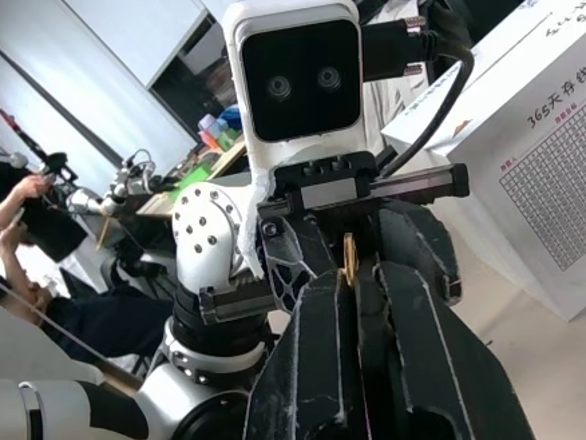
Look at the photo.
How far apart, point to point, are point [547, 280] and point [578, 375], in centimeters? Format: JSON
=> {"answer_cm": 5.8}
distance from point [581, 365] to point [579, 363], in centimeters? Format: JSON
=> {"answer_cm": 0.2}
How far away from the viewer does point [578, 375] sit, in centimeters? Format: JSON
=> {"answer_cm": 30.4}
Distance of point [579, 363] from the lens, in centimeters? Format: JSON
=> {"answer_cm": 31.1}
